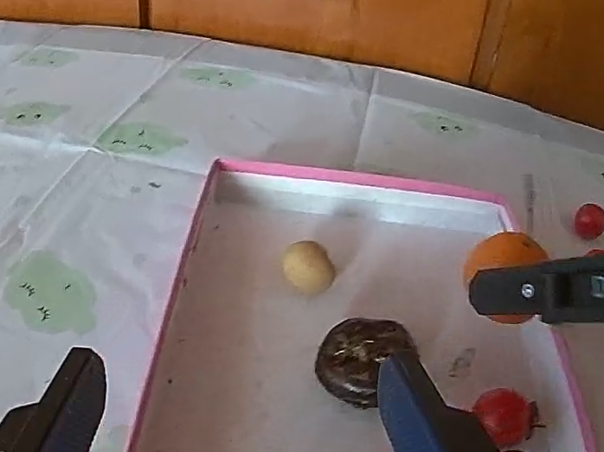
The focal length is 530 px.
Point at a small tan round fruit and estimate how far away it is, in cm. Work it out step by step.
Position in the image: (309, 270)
Edges: (295, 243), (319, 292)
Span in pixels = √((319 − 295)² + (292 − 243)²) = 55 px
Actual span ≈ 2.7 cm
Distance = focal length × actual span ÷ span in pixels = 530 × 2.7 ÷ 55 = 26.0 cm
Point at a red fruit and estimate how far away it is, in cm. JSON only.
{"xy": [505, 415], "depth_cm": 19.4}
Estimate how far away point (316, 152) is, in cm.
38.5
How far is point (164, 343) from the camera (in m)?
0.228
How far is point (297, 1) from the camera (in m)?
0.523
